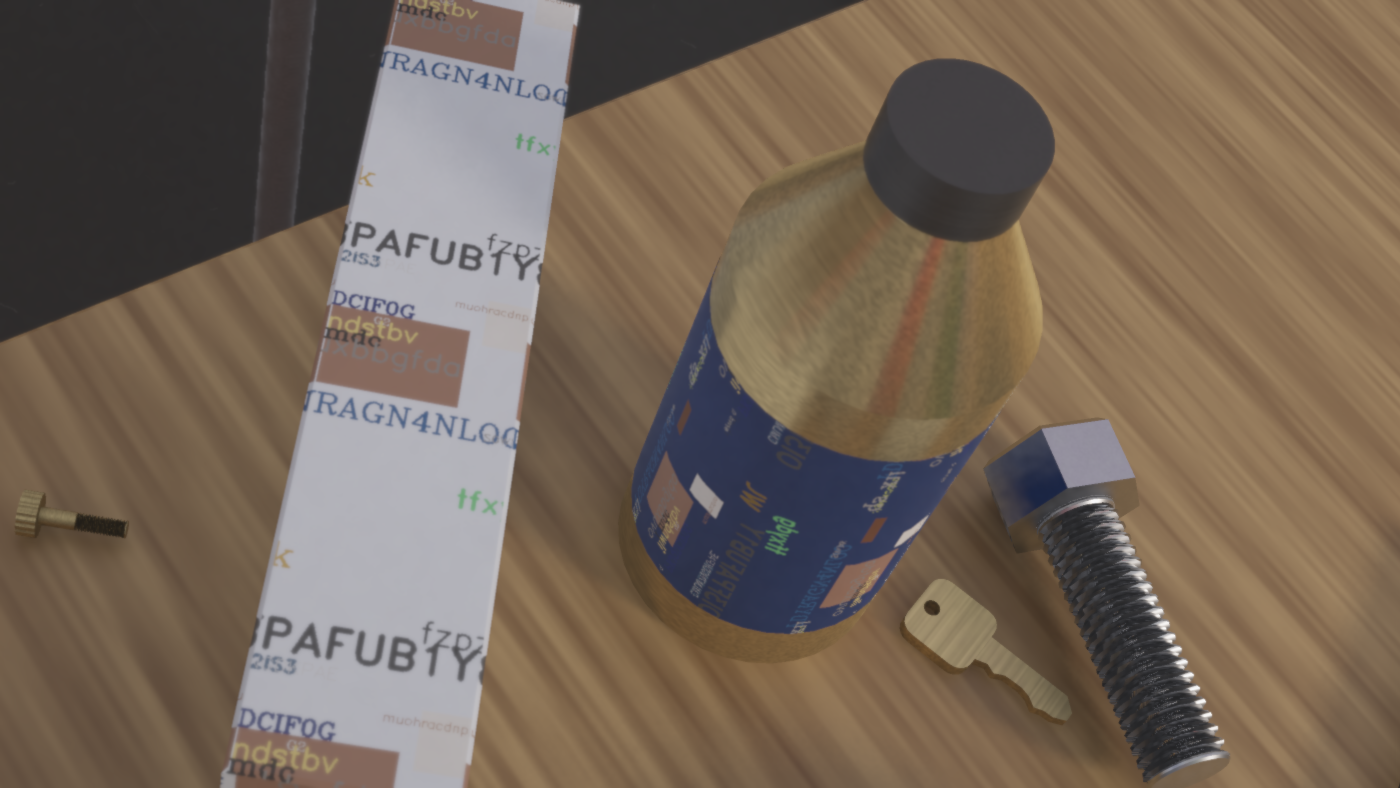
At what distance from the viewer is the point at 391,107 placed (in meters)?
0.363

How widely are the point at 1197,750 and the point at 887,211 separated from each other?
156mm

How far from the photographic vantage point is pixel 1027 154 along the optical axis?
1.038ft

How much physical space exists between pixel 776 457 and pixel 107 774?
0.146 meters

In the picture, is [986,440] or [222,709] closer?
[222,709]

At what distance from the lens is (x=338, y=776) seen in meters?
0.287

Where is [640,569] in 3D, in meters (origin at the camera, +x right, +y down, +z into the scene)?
(-0.013, 0.039, 0.415)

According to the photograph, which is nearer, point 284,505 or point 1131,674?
point 284,505

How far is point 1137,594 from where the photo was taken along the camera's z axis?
0.422m

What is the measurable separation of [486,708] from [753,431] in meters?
0.091

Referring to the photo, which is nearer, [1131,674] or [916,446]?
[916,446]

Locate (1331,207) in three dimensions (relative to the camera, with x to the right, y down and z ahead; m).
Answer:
(0.183, -0.054, 0.544)

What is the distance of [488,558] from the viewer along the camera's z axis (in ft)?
1.031

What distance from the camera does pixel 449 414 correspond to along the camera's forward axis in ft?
1.076

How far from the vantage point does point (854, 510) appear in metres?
0.362

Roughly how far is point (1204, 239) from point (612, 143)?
16.8cm

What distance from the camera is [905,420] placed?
0.336 meters

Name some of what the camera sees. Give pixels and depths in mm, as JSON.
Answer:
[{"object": "key", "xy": [975, 645], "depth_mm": 429}, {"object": "bolt", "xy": [60, 518], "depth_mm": 390}]
